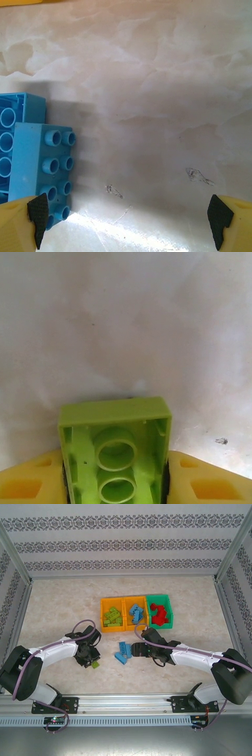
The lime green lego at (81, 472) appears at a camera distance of 8 centimeters.
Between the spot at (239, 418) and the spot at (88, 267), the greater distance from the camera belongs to the spot at (239, 418).
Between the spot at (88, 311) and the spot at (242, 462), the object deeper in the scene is the spot at (242, 462).
